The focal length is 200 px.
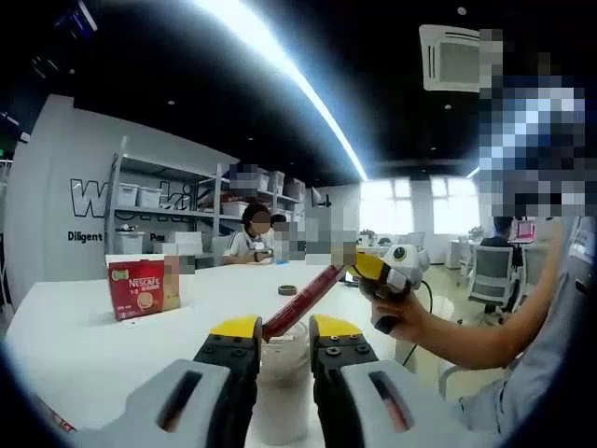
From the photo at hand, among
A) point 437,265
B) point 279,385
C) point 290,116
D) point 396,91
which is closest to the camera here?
point 279,385

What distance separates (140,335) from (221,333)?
18.43 inches

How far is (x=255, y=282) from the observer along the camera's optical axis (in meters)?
0.99

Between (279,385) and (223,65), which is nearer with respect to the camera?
(279,385)

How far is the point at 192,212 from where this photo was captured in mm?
2418

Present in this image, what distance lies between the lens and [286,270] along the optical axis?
1.36 meters

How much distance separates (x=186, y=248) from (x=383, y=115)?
3451 millimetres

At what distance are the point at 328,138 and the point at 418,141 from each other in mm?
1839

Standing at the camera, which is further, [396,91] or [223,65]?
[396,91]

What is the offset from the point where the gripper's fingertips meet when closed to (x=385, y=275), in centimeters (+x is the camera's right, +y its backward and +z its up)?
(12.6, -11.0, -1.5)

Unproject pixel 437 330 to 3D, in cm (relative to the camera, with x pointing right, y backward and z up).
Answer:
(23.5, -21.8, -16.8)

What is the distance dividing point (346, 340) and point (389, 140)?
4.06 meters

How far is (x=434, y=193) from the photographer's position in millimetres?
4272

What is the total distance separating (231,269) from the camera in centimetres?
133.5

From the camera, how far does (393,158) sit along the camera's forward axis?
4004mm

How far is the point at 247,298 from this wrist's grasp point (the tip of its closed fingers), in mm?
668

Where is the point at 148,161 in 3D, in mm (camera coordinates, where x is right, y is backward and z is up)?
(-1687, -1762, 769)

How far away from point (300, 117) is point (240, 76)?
4.026ft

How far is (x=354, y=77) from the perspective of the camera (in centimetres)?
172.8

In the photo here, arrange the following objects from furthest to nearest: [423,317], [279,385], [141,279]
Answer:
[141,279] → [423,317] → [279,385]

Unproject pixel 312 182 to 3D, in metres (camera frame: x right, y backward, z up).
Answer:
(0.606, -5.708, 1.303)

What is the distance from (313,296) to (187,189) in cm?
321.7

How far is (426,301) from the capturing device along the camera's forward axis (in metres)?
2.52

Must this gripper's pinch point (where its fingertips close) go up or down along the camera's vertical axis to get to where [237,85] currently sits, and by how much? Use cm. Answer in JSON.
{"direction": "up", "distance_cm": 175.7}

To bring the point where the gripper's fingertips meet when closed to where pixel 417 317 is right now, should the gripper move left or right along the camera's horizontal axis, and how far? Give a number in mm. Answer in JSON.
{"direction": "right", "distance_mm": 205}

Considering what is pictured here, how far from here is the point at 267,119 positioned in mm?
2725

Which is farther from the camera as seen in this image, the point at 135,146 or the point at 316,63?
the point at 135,146
